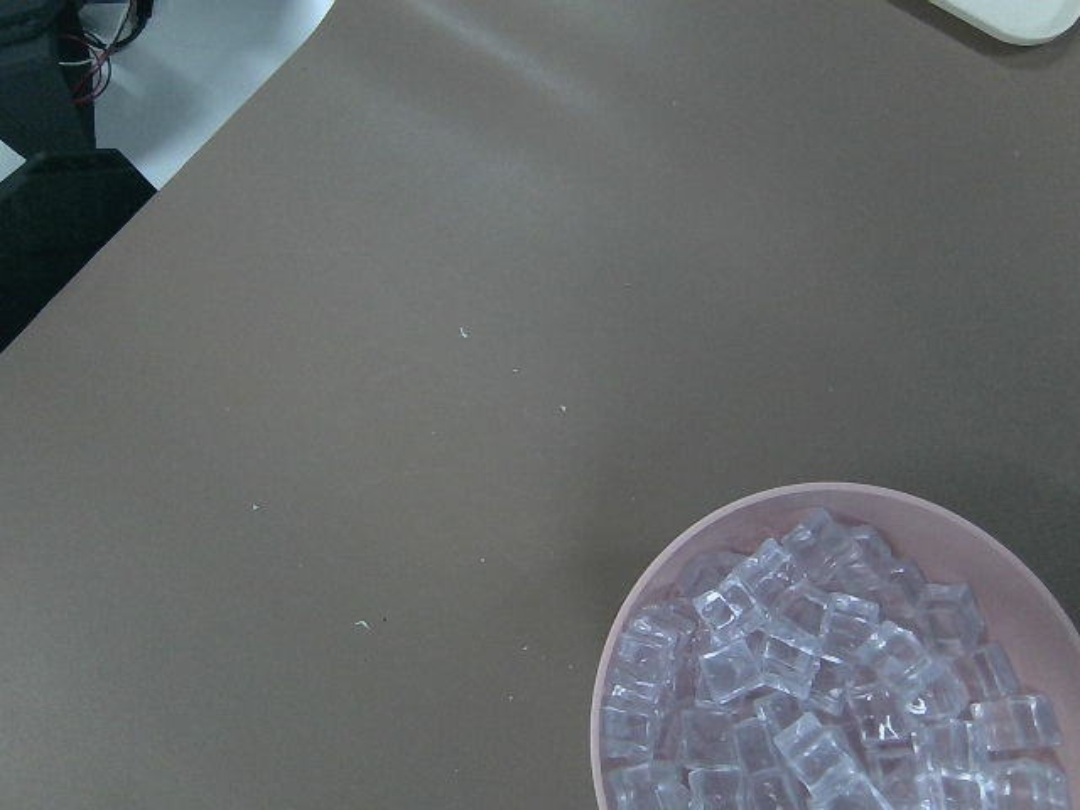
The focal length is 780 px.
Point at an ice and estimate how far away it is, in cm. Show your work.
Position in the image: (1018, 721)
Endpoints: (1013, 695), (1018, 749)
Size in the image = √((1018 − 1013)² + (749 − 695)²) = 54 px
True size ≈ 2.1 cm
Distance = focal length × true size ÷ size in the image = 780 × 2.1 ÷ 54 = 30.3 cm
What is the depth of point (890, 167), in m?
0.465
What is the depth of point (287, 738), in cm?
39.7
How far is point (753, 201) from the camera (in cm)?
46.1
